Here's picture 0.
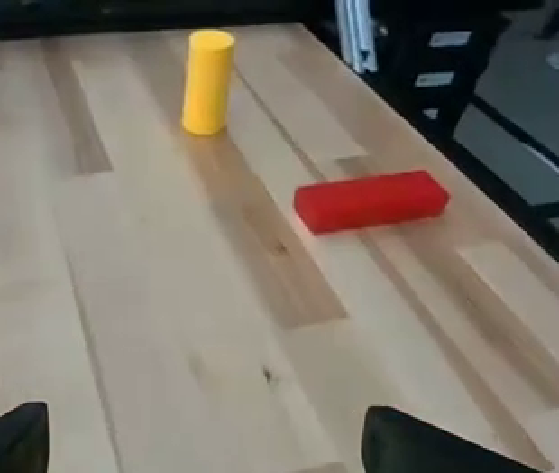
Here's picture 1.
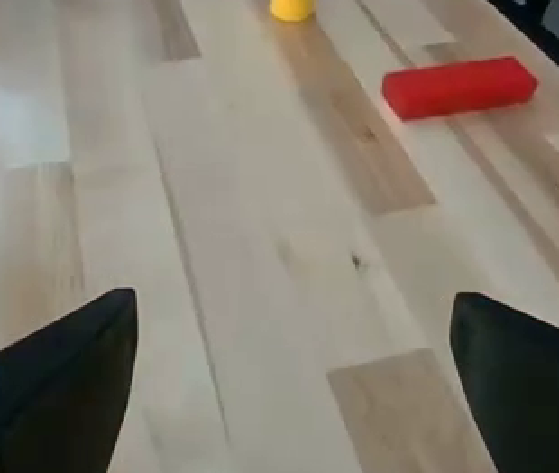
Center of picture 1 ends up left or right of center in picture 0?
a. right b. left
b
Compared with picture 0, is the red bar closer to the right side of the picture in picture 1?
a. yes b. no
a
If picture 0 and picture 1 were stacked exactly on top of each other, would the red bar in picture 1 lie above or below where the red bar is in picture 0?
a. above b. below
a
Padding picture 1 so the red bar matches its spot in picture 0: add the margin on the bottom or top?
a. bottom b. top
b
